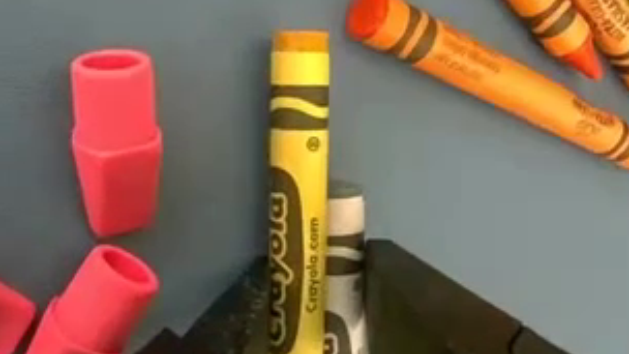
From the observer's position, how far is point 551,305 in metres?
0.144

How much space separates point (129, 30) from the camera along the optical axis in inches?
3.41

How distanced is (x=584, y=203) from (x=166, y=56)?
3.78 inches

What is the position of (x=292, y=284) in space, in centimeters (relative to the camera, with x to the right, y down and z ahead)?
(-0.3, 1.5, 9.6)

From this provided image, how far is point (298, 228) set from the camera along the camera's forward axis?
9.6 centimetres

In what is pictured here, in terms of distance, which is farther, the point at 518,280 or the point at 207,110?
the point at 518,280

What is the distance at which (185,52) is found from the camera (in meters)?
0.091

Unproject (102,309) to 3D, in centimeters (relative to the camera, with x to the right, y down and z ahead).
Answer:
(-2.6, 1.6, 8.0)

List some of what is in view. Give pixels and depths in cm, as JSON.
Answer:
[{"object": "yellow crayon", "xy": [294, 189], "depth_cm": 9.6}, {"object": "white crayon", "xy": [346, 239], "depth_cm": 10.2}]

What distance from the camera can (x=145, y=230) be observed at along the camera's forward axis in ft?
0.299

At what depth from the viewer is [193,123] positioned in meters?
0.094

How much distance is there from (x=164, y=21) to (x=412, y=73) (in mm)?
45

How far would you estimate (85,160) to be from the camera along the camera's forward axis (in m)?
0.078

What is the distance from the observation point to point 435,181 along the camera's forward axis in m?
0.121

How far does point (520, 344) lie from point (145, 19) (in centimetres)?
6.0

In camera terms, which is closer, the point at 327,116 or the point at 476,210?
the point at 327,116

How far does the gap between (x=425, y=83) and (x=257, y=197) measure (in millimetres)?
37

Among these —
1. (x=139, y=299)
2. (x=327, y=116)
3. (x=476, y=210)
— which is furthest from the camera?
(x=476, y=210)
